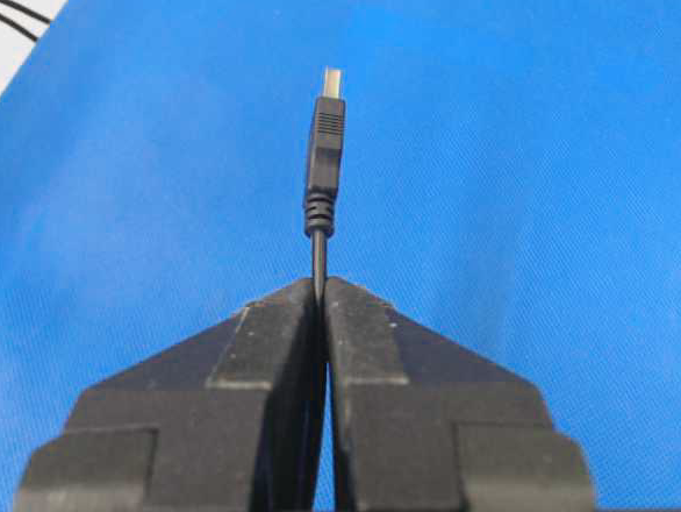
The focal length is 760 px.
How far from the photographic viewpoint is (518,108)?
0.27 metres

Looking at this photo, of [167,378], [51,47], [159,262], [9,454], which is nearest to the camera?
[167,378]

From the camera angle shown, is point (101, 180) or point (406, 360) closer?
point (406, 360)

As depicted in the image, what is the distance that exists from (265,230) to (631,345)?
0.12 m

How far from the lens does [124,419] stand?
0.07 m

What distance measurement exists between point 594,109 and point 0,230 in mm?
208

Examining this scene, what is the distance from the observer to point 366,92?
10.77 inches

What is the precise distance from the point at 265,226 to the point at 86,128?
3.01 inches

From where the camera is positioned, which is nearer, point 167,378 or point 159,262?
point 167,378

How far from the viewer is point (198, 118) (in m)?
0.27

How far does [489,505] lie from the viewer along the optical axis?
0.214ft

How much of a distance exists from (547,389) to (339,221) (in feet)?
0.28

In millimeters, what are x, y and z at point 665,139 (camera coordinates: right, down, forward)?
(112, -40, 263)

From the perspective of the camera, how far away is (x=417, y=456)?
0.07 m

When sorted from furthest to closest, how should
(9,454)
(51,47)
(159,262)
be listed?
(51,47) > (159,262) > (9,454)

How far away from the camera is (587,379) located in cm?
22.7

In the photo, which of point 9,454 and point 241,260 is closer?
point 9,454

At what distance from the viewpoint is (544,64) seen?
0.913ft

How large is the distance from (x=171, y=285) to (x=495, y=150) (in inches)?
4.67

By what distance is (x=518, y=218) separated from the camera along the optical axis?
0.25 metres

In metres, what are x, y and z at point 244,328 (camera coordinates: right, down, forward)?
(-0.014, 0.011, 0.112)

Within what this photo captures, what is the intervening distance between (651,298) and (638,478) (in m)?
0.06

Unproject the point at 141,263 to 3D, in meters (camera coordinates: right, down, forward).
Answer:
(-0.064, 0.002, 0.243)
